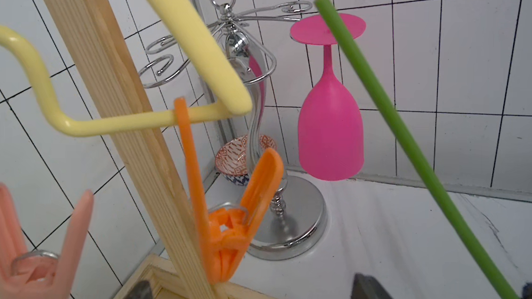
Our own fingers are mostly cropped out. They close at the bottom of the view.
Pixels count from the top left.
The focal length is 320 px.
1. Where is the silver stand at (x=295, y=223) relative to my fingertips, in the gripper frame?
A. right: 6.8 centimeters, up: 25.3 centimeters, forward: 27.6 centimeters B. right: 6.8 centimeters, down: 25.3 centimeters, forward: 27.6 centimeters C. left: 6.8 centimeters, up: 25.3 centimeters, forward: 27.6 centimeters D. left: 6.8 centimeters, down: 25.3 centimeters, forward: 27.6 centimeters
B
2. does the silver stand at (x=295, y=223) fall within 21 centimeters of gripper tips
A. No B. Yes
A
